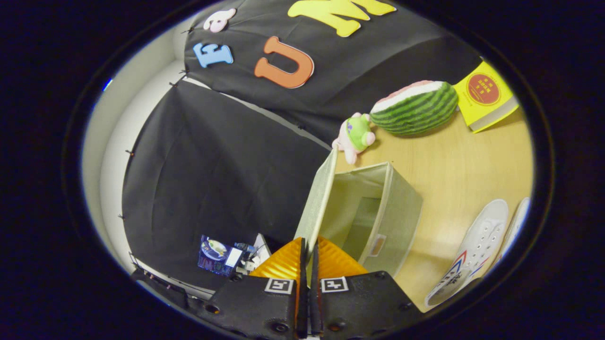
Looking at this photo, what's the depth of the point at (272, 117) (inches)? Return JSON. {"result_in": 39.4}
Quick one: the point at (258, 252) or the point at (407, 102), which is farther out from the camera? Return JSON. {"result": "point at (258, 252)"}
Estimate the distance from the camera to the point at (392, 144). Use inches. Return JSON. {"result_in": 17.9}
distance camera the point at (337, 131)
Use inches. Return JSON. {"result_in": 36.3}
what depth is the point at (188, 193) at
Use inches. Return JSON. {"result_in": 32.9}
